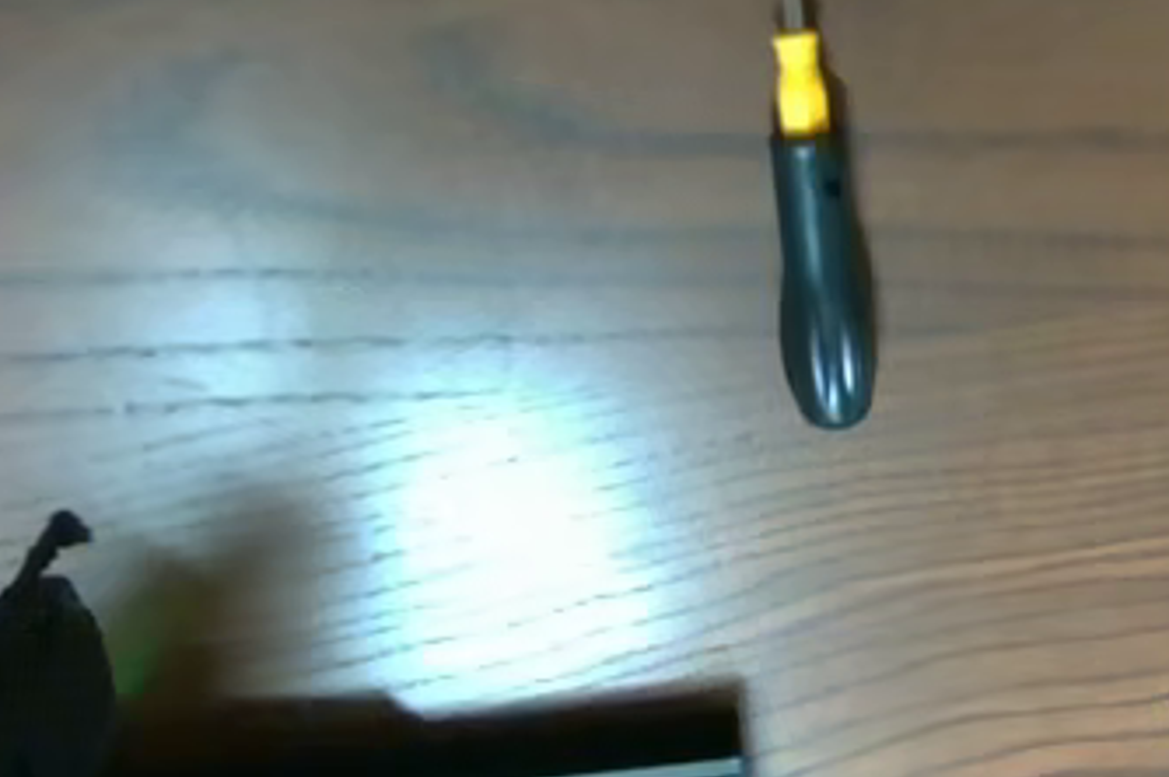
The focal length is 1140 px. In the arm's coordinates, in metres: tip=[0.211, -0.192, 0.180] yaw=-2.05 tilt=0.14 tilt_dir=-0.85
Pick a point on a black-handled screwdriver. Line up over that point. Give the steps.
Black-handled screwdriver: at (824, 239)
Where the gripper would land: (602, 165)
Error right in the picture ≈ 0.052 m
Error up in the picture ≈ -0.015 m
Picture right, in the arm's axes = (cos(yaw), sin(yaw)) = (cos(-2.05), sin(-2.05)) = (-0.461, -0.887)
Picture up, in the arm's axes = (-sin(yaw), cos(yaw)) = (0.887, -0.461)
Move = error right × picture right + error up × picture up = 0.052 × (-0.461, -0.887) + (-0.015) × (0.887, -0.461) = (-0.037, -0.039) m
Goal = tip + move = (0.211, -0.192) + (-0.037, -0.039) = (0.174, -0.231) m
Length of the move = √((-0.037)² + (-0.039)²) = 0.054 m
Lined up already (within 0.02 m)? 0.054 ≥ 0.02, so no
